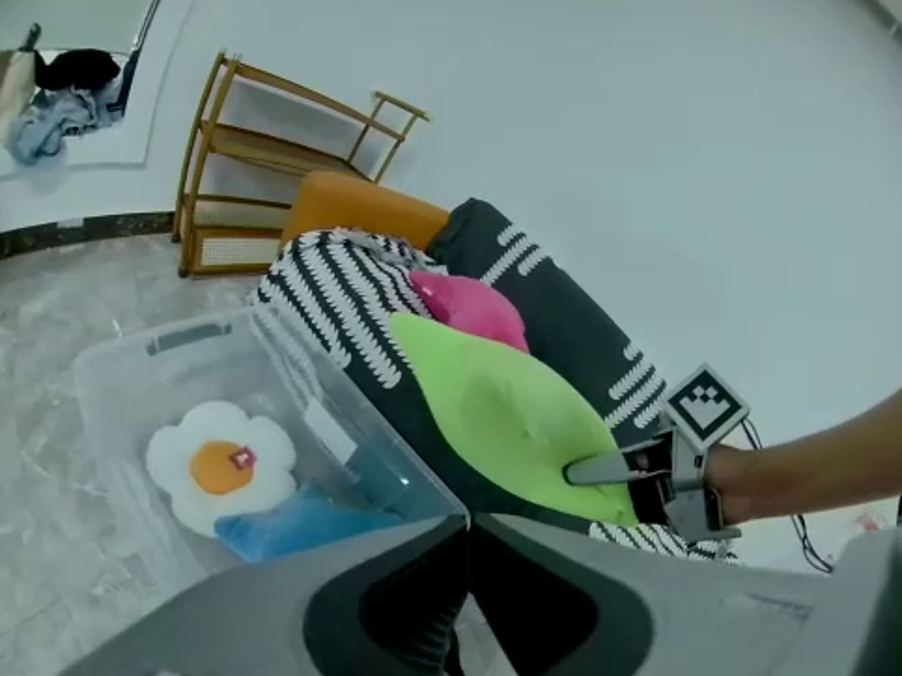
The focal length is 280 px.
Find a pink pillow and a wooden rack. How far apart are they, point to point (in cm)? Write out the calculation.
Pink pillow: at (460, 303), depth ≈ 60.2 cm
Wooden rack: at (223, 232), depth ≈ 70.8 cm
Offset in the image plane ≈ 87.5 cm
Depth offset = 70.8 − 60.2 = 10.6 cm
Distance = √(offset in the image plane² + depth offset²) = √(87.5² + 10.6²) = 88.1 cm
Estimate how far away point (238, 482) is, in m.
0.476
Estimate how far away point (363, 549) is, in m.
0.074
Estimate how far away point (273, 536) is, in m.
0.392
